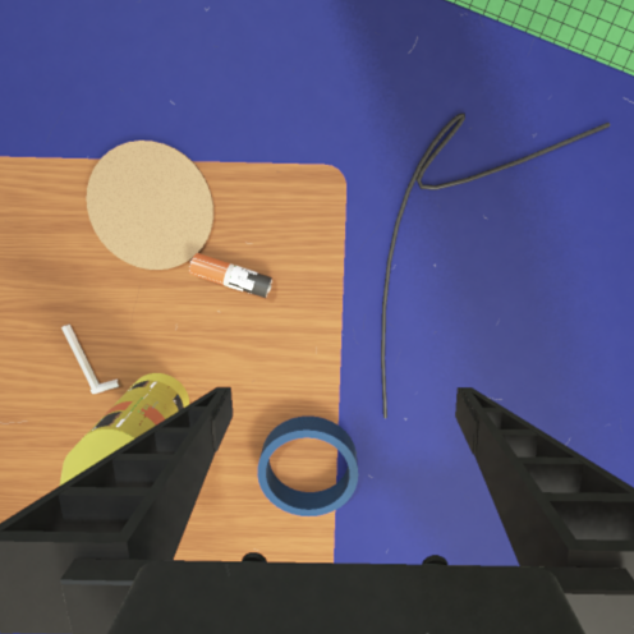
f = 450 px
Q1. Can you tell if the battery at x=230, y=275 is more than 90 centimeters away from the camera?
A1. Nope.

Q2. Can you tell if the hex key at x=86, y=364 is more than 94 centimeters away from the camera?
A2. Nope.

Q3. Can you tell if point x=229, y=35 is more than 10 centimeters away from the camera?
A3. Yep.

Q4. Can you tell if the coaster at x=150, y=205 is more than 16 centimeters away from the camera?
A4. Yep.

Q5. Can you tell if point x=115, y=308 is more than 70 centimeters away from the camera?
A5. Nope.

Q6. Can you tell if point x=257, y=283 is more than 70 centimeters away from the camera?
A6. Nope.

